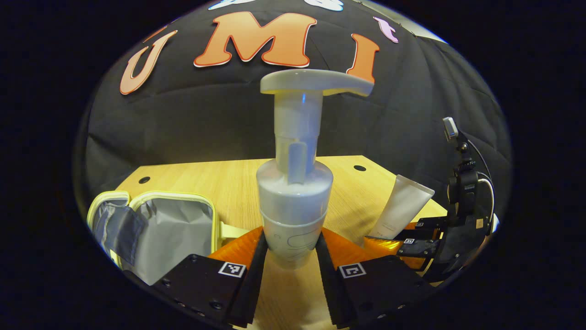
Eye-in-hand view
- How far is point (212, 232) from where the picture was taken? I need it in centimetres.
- 17 cm from the camera.
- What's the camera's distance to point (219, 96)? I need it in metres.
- 0.38 m.
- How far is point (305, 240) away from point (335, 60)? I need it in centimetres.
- My estimate is 60 cm.
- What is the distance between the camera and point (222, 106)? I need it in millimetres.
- Its depth is about 401 mm.
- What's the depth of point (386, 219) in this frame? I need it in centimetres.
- Around 18 cm.
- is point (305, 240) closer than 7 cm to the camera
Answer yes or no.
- no
